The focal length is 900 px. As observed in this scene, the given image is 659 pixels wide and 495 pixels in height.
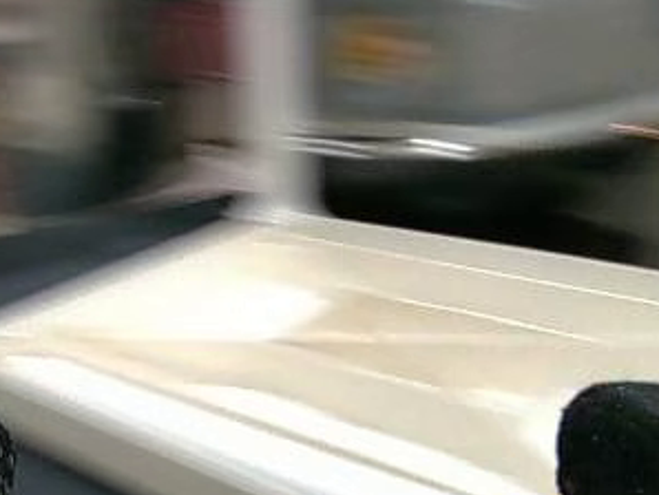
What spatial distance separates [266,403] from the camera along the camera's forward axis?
1.234ft

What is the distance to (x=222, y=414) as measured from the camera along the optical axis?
366mm

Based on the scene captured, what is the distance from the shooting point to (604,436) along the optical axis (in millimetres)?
91

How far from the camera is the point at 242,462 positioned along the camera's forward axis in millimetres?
338

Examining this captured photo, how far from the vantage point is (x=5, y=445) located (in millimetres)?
95
